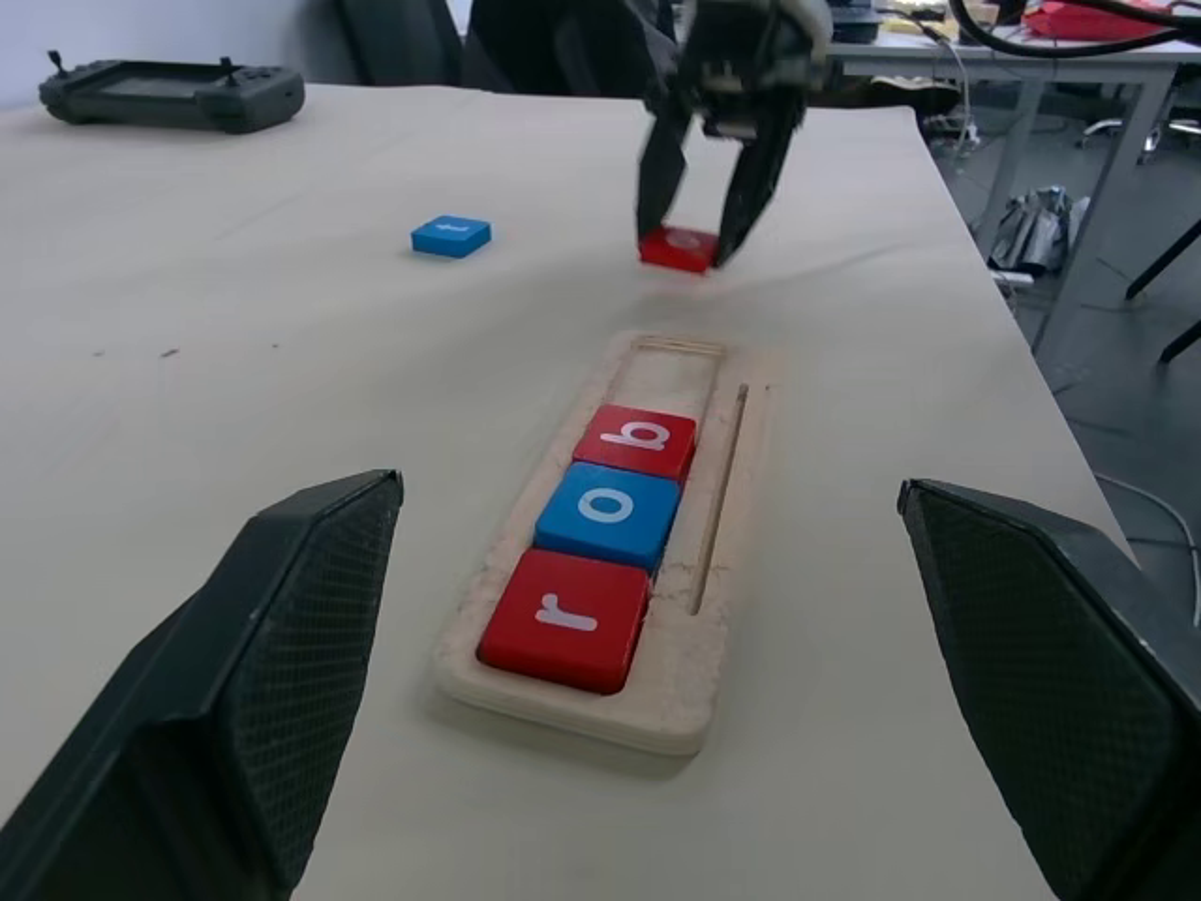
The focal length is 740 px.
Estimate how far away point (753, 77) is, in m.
0.28
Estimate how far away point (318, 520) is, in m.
0.07
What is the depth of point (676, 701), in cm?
14.7
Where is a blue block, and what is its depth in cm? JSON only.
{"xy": [607, 515], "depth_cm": 18.4}
